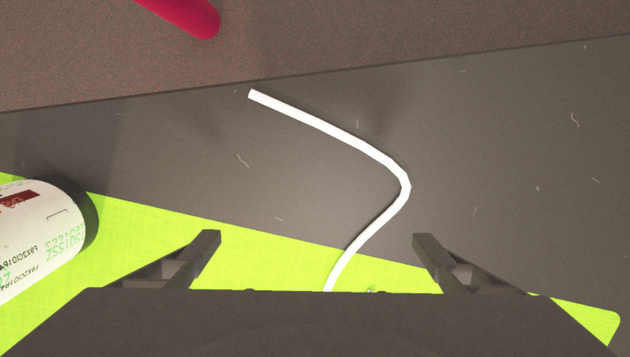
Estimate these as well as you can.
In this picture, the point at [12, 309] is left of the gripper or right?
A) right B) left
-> B) left
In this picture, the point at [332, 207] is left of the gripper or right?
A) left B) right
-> B) right
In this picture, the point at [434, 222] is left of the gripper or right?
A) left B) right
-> B) right
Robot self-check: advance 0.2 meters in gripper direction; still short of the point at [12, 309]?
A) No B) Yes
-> A) No
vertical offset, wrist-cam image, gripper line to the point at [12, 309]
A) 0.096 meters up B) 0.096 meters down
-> B) 0.096 meters down
